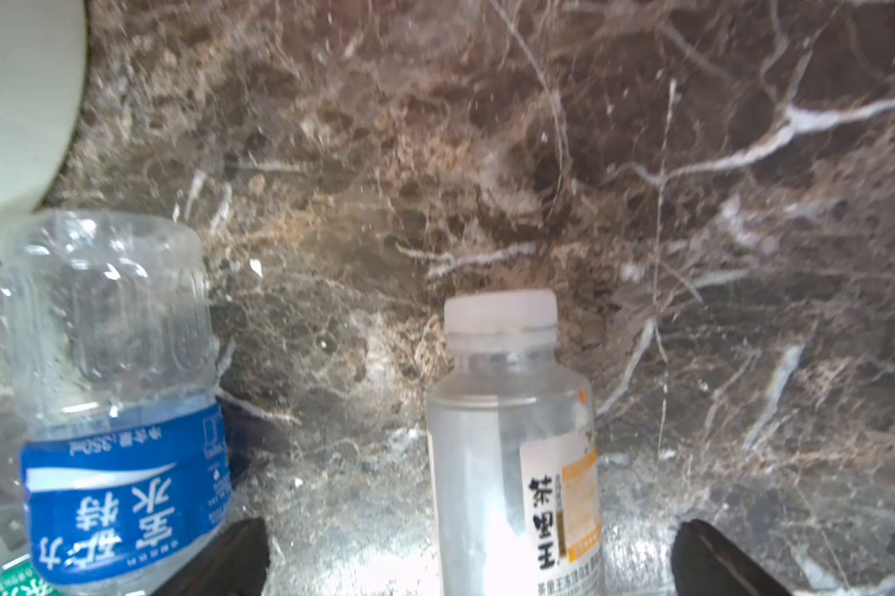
Is the blue-labelled bottle at (113, 343)'s pixel column index in the image higher than the white-capped bottle at (511, 414)'s?
A) no B) yes
A
If the blue-labelled bottle at (113, 343) were packed so it is in the same image column as the white-capped bottle at (511, 414), would that mean pushing it left?
A) no B) yes
A
